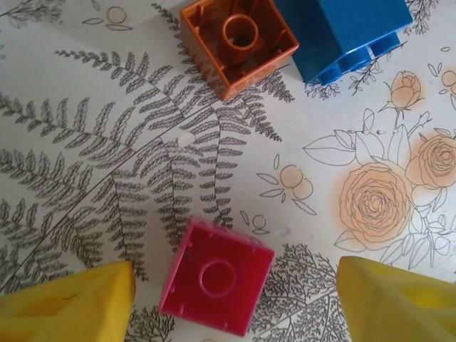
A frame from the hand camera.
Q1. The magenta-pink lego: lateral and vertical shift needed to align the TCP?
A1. Roughly 0.7 cm to the left and 0.5 cm down.

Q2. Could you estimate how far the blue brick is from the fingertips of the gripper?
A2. Looks like 8.9 cm.

